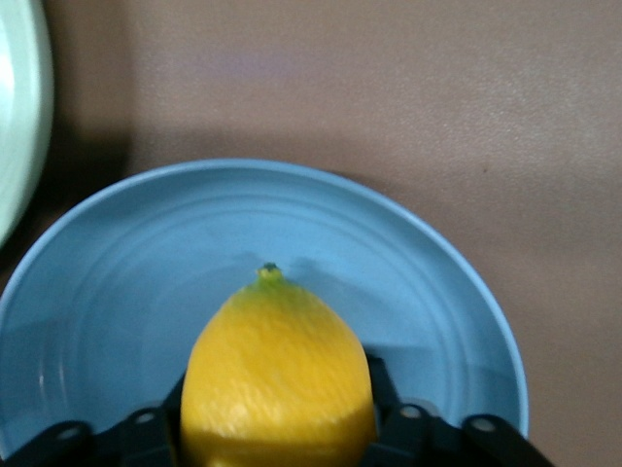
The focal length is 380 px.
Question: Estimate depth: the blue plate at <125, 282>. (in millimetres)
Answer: ~140 mm

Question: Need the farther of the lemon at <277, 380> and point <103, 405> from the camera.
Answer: point <103, 405>

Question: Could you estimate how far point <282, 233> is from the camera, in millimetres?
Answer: ~135 mm

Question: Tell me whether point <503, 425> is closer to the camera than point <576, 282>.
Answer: yes

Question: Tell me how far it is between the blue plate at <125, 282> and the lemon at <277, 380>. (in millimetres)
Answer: ~75 mm

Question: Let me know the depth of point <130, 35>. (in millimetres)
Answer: ~131 mm

